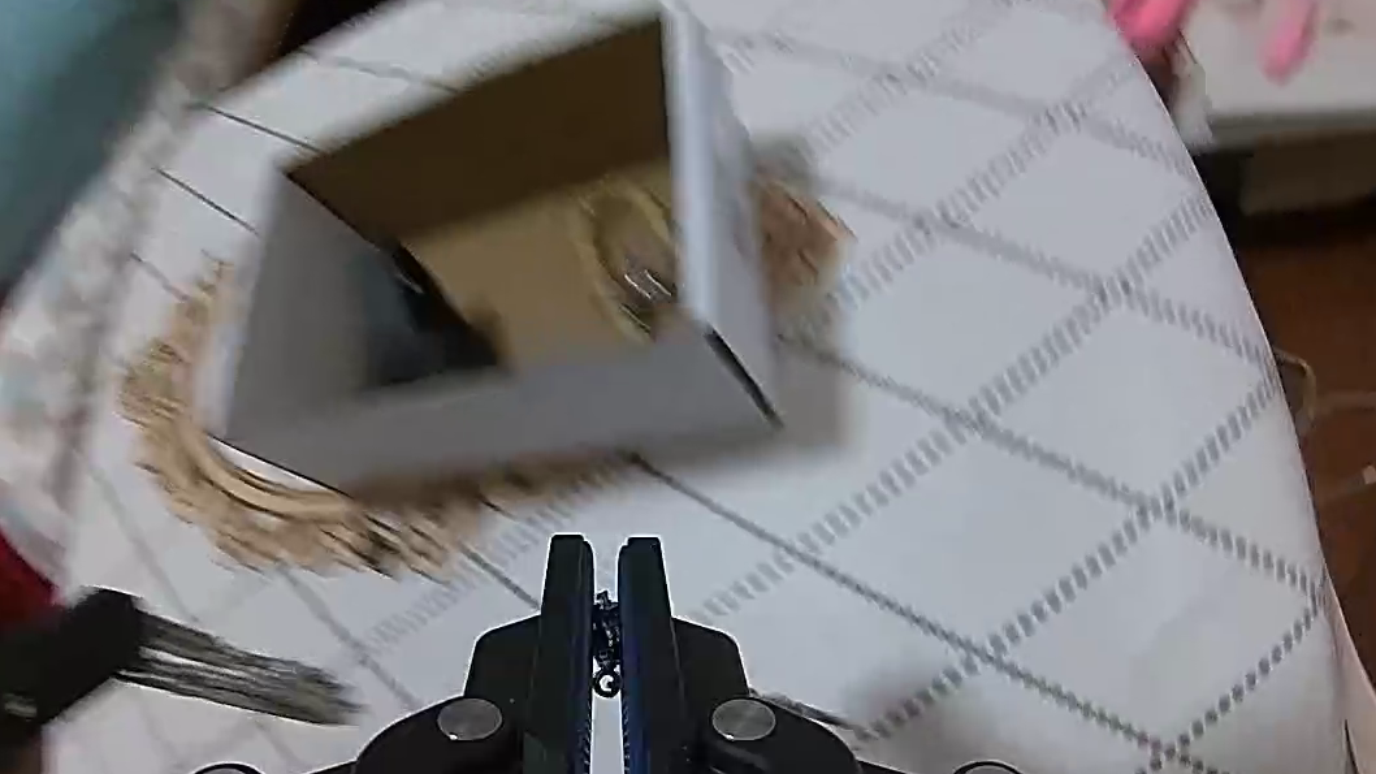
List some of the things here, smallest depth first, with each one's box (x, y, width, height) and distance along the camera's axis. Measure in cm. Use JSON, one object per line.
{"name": "black object", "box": [359, 243, 139, 143], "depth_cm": 26.0}
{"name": "white cardboard box", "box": [198, 9, 576, 481], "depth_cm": 31.9}
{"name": "gold lace doily", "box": [118, 181, 730, 391], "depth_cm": 32.9}

